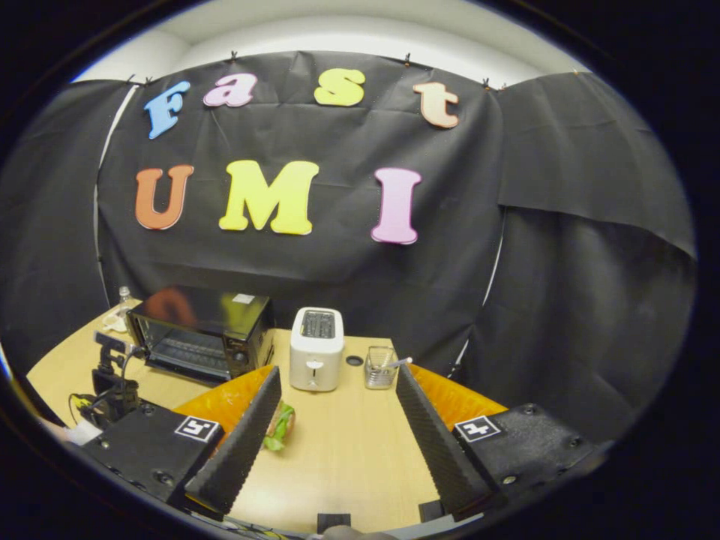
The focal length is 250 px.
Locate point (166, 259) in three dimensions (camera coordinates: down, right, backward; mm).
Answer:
(-54, -784, -738)

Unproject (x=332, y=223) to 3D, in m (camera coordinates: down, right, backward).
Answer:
(-0.179, -0.091, -0.800)

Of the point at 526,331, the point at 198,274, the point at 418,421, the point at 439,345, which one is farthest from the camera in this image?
the point at 439,345

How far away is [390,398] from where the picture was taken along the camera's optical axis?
0.523 m

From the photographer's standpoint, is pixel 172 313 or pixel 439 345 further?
pixel 439 345

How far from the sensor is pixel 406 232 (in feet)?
2.717

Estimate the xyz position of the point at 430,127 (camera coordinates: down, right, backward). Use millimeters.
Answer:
(-616, 289, -739)

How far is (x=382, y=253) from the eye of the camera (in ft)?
2.768

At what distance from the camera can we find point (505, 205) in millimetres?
817

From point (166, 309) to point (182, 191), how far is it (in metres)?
0.571

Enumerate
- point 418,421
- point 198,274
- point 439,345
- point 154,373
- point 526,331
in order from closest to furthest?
point 418,421, point 154,373, point 526,331, point 198,274, point 439,345

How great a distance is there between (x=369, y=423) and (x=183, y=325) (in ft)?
1.579

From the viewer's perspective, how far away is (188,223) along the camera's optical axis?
732 millimetres

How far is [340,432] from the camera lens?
0.402 meters

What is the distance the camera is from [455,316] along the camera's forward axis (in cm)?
92.2

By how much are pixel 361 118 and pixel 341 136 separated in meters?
0.118

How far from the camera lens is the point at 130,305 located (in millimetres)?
621

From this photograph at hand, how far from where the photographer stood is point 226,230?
0.768 meters

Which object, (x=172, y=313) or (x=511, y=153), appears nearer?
(x=172, y=313)

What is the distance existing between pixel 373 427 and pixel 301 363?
0.240 meters

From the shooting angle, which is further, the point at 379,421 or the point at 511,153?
the point at 511,153

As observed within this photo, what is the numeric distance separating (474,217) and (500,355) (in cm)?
59.7

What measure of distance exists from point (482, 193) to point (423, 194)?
0.868 feet
